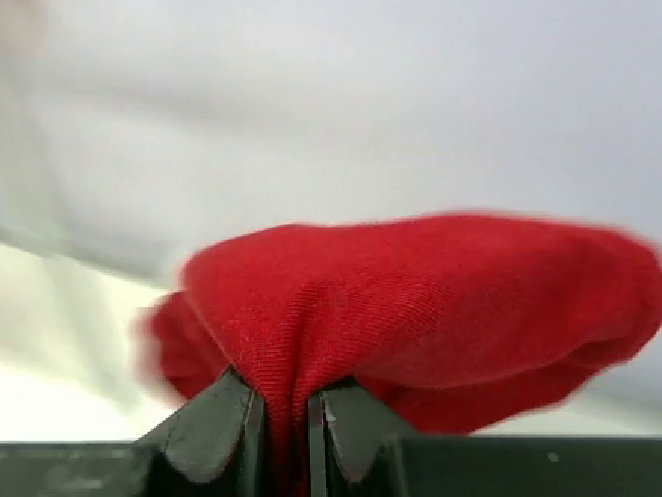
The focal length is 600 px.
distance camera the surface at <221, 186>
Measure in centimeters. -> 60.4
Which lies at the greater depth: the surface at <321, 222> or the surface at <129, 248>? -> surface at <129, 248>
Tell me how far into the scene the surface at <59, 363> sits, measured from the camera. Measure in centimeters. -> 62.3
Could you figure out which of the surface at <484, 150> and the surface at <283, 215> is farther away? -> surface at <283, 215>
